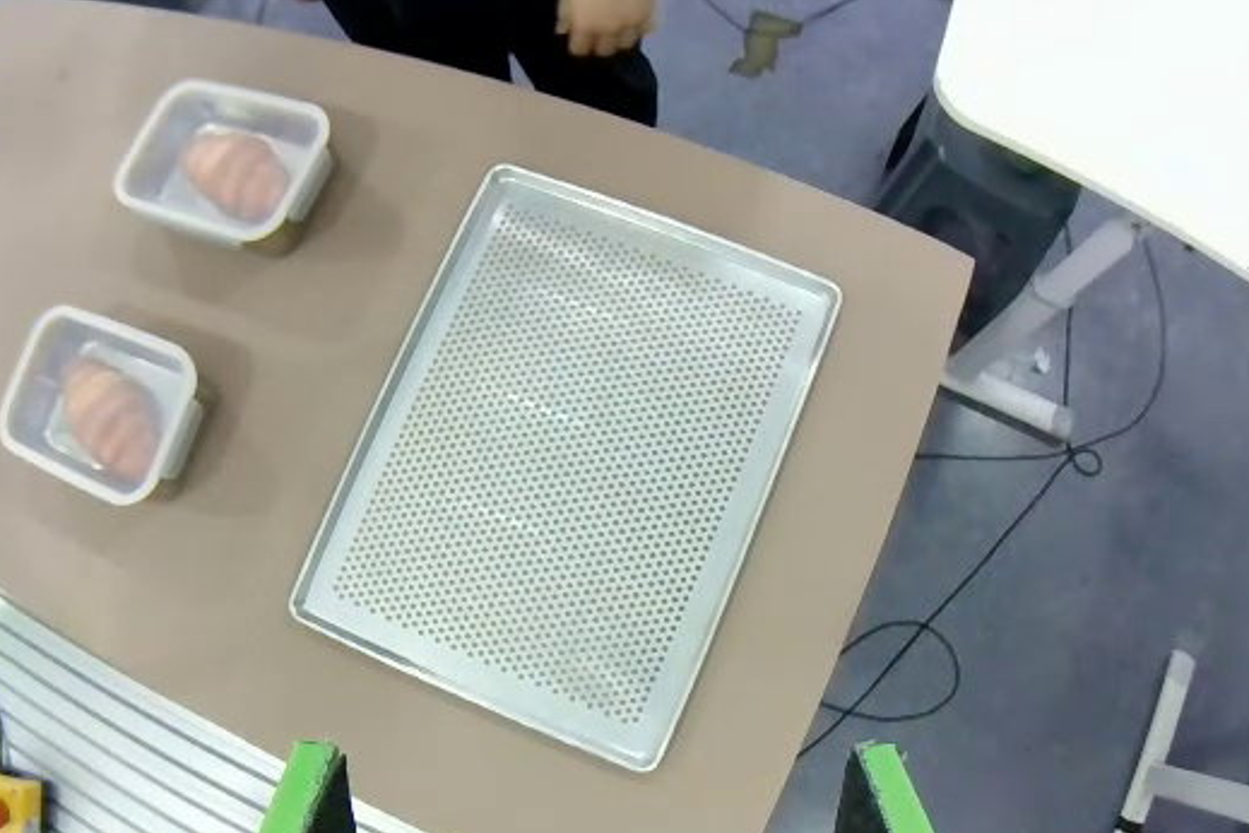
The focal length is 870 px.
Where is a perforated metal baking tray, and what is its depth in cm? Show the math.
Position in the image: (535, 535)
Edge pixels: (468, 699), (667, 221)
Apparent size = sqrt((667 - 468)^2 + (699 - 221)^2) = 518 px
Actual size: about 40.8 cm
Distance = focal length * actual size / apparent size = 870 * 40.8 / 518 = 68.5 cm
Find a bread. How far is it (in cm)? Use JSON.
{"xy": [237, 169], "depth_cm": 71.3}
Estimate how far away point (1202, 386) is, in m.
1.520
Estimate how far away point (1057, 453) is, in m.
1.533
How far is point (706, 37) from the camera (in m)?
1.690
